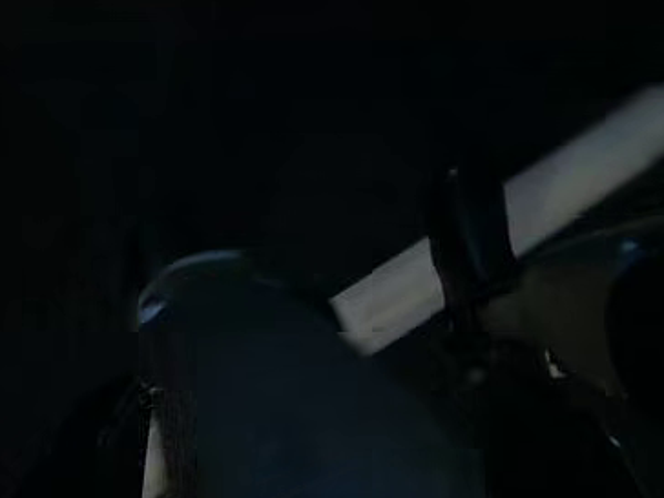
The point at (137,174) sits 57.4 cm from the camera.
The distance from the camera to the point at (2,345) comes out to 56.1 cm.
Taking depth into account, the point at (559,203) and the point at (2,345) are 47.8 cm apart.
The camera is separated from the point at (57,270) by 56.4 cm.
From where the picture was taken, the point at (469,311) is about 53.6 cm away.
